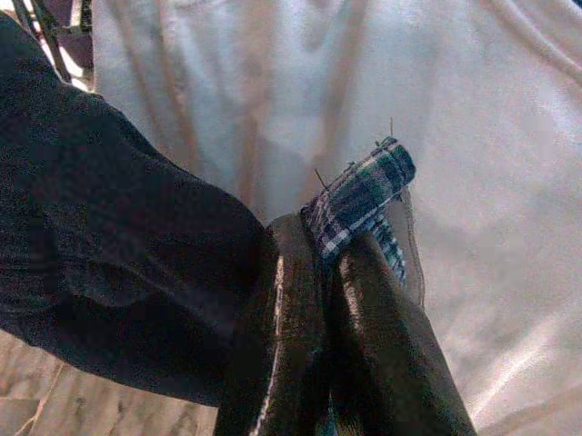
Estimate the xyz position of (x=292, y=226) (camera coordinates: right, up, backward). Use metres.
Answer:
(0.000, -0.002, -0.080)

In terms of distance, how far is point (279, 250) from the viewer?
7.2 cm

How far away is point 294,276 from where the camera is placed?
66 mm

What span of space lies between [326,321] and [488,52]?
16.8cm

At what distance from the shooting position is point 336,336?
0.064 m

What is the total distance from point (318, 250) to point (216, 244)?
3.0 centimetres

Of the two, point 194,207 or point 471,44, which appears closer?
point 194,207

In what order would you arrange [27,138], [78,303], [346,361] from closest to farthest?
[346,361]
[27,138]
[78,303]

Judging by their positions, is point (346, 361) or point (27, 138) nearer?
point (346, 361)

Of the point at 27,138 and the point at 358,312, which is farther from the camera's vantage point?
the point at 27,138

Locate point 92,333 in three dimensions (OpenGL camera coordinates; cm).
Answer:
(-6.8, -4.0, -12.3)

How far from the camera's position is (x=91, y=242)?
0.094m

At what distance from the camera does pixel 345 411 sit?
6.0 cm

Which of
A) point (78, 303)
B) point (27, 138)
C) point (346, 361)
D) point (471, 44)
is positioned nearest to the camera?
point (346, 361)

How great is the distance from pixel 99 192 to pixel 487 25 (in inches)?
6.99

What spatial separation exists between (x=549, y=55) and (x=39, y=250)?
0.205 meters

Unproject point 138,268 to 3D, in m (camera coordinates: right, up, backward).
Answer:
(-0.039, -0.013, -0.093)

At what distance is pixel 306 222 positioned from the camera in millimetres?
83

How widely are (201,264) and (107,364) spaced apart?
70 mm

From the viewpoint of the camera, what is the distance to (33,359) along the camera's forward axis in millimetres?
747

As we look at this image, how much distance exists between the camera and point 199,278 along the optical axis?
9.1cm

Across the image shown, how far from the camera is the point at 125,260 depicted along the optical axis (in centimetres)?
9.3
